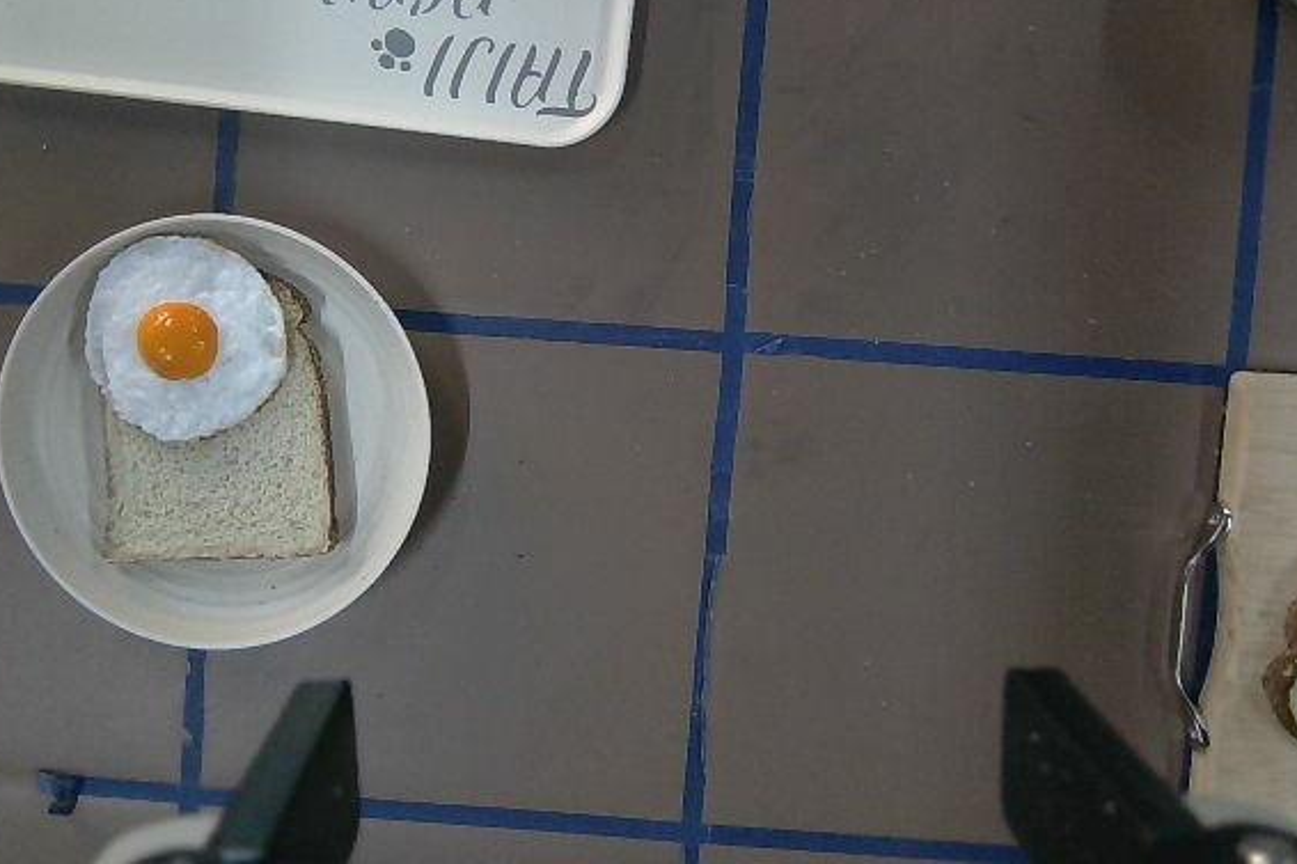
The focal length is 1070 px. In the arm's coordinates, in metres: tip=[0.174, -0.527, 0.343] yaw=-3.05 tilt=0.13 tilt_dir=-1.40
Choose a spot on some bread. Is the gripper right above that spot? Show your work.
Bread: pixel (246, 491)
Spot straight below the gripper: (630, 447)
Offset right in the image ~ -0.177 m
Offset up in the image ~ -0.015 m
Image right, in the arm's axes = (cos(yaw), sin(yaw)) = (cos(-3.05), sin(-3.05)) = (-0.996, -0.091)
Image up, in the arm's axes = (-sin(yaw), cos(yaw)) = (0.091, -0.996)
Move = offset right * image right + offset up * image up = -0.177 * (-0.996, -0.091) + (-0.015) * (0.091, -0.996) = (0.175, 0.031) m
Goal = tip + move = (0.174, -0.527) + (0.175, 0.031) = (0.349, -0.496) m
Length of the move = sqrt(0.175**2 + 0.031**2) = 0.178 m
Lined up (within 0.02 m)? 0.178 >= 0.02, so no
